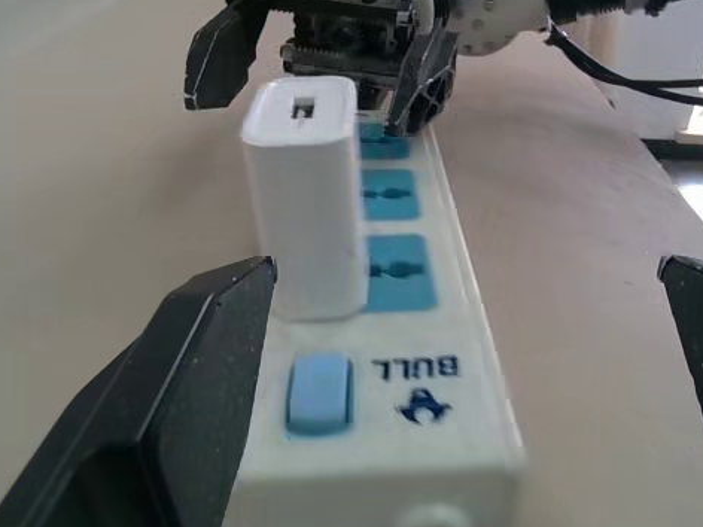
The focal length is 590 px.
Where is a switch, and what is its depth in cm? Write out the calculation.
Pixel: (316, 396)
Opposite edges: (286, 395), (353, 395)
Size in the image = 353 - 286 = 67 px
True size ≈ 1.3 cm
Depth = focal length * true size / size in the image = 590 * 1.3 / 67 = 11.4 cm
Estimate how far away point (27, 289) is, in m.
0.20
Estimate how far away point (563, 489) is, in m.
0.14
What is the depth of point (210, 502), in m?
0.07
